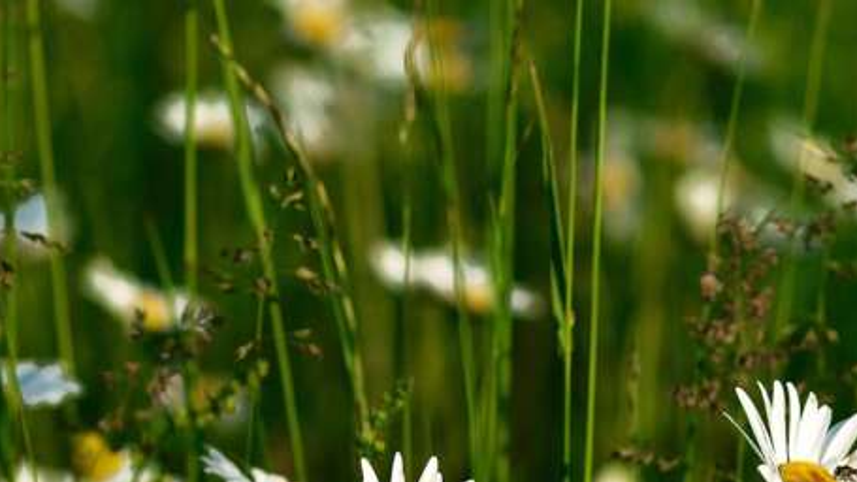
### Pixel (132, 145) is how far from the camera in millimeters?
~821 millimeters

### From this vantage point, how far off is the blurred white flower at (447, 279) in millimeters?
~627 millimeters

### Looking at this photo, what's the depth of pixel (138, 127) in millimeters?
~830 millimeters

